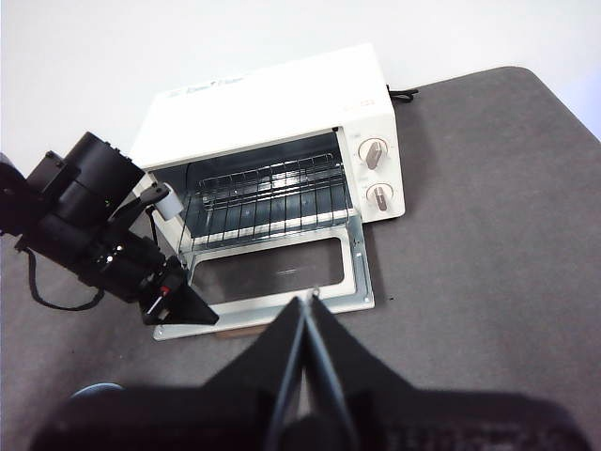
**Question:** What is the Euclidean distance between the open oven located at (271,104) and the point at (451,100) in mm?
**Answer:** A string stretched from the open oven located at (271,104) to the point at (451,100) would measure 445 mm.

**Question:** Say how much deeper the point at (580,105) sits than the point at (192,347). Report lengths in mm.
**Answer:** Relative to the camera, the point at (580,105) is deeper than the point at (192,347) by 408 mm.

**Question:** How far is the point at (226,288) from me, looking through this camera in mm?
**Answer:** Relative to the camera, the point at (226,288) sits at a depth of 633 mm.

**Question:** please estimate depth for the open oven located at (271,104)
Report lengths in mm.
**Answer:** From the lens, the open oven located at (271,104) is about 584 mm away.

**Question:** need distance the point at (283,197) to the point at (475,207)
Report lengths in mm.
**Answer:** The real-world distance between the point at (283,197) and the point at (475,207) is approximately 300 mm.

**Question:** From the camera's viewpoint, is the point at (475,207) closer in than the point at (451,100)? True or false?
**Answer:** true

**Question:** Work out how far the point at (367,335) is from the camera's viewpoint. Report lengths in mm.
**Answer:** From the viewpoint of this photo, the point at (367,335) is 530 mm away.

